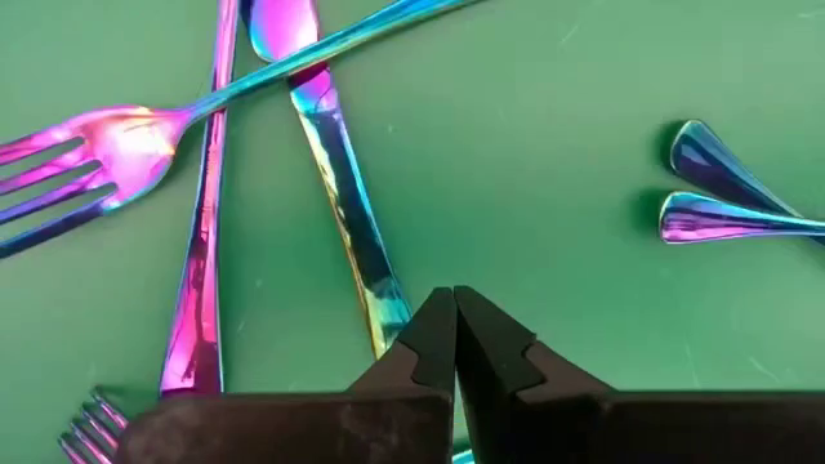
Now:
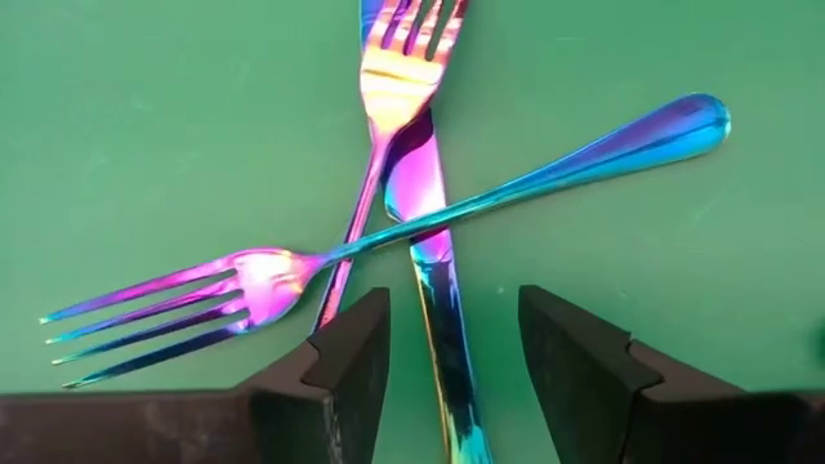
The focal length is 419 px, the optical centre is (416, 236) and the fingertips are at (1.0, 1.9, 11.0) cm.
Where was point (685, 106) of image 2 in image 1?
out of view
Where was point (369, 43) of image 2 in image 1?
out of view
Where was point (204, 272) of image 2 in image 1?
[42, 144]
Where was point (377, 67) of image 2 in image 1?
out of view
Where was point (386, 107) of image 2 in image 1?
out of view
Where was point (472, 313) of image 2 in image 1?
[366, 164]
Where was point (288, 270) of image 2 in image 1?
[150, 130]
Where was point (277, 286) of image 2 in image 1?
[142, 151]
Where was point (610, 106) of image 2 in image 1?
out of view
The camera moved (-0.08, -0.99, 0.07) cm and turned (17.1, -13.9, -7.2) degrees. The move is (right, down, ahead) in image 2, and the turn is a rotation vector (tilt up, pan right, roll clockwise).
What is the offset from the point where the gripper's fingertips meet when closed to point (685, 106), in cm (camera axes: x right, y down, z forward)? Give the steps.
In image 1: out of view, so can't triangulate
Estimated depth ≈ 12.9 cm
Right of the camera ≈ 8.4 cm
Down from the camera ≈ -4.1 cm
Offset = (right, down, depth) - fingertips = (8.4, -4.1, 12.9) - (1.0, 1.9, 11.0) = (7.4, -6.0, 1.9) cm
Between the fingers? no
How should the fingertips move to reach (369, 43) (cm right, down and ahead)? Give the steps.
In image 1: out of view, so can't triangulate
Estimated depth ≈ 13.2 cm
Right of the camera = (x - centre x) * depth / focal length = (369 - 416) * 13.2 / 419 = -1.5 cm
Down from the camera = (y - centre y) * depth / focal length = (43 - 236) * 13.2 / 419 = -6.1 cm
Offset = (right, down, depth) - fingertips = (-1.5, -6.1, 13.2) - (1.0, 1.9, 11.0) = (-2.5, -8.0, 2.2) cm
Between the fingers? no
